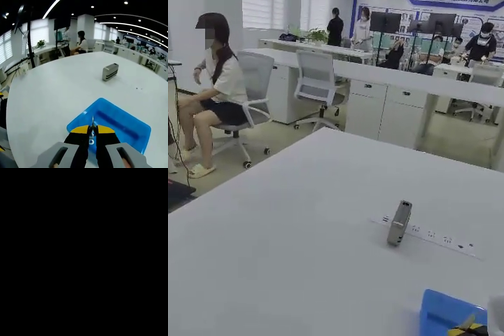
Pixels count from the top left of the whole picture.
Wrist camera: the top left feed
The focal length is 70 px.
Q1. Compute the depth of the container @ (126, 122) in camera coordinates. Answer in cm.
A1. The container @ (126, 122) lies at roughly 15 centimetres from the camera.

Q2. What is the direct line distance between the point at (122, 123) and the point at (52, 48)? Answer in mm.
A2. The straight-line distance between the point at (122, 123) and the point at (52, 48) is 2114 millimetres.

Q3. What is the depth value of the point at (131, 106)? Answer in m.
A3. The camera is separated from the point at (131, 106) by 0.22 metres.

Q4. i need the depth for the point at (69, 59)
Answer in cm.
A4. From the viewpoint of this photo, the point at (69, 59) is 63 centimetres away.

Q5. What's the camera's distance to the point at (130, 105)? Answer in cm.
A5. Along the camera's viewing axis, the point at (130, 105) is 23 centimetres out.

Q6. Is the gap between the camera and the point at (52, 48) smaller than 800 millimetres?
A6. Nope.

